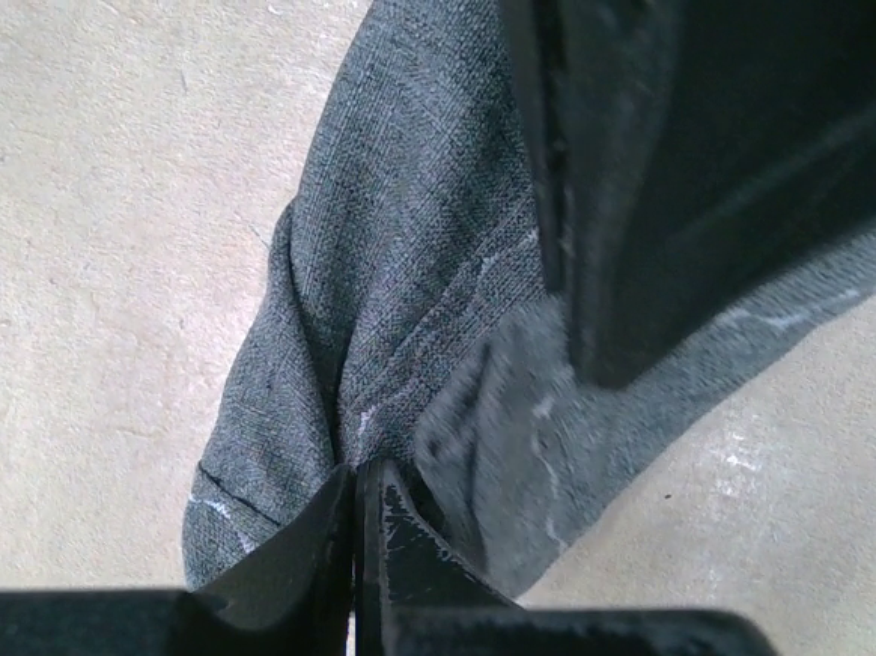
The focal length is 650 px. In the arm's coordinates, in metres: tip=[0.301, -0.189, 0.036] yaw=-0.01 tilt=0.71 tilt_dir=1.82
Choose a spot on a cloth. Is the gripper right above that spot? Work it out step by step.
Cloth: pixel (402, 364)
Spot straight below the gripper: (391, 447)
Offset right in the image ~ 0.007 m
Offset up in the image ~ 0.025 m
Image right, in the arm's axes = (cos(yaw), sin(yaw)) = (cos(-0.01), sin(-0.01)) = (1.000, -0.010)
Image up, in the arm's axes = (-sin(yaw), cos(yaw)) = (0.010, 1.000)
Move = offset right * image right + offset up * image up = 0.007 * (1.000, -0.010) + 0.025 * (0.010, 1.000) = (0.007, 0.025) m
Target = tip + move = (0.301, -0.189) + (0.007, 0.025) = (0.308, -0.164) m
Distance to move = sqrt(0.007**2 + 0.025**2) = 0.026 m
Lined up (within 0.02 m)? 0.026 >= 0.02, so no
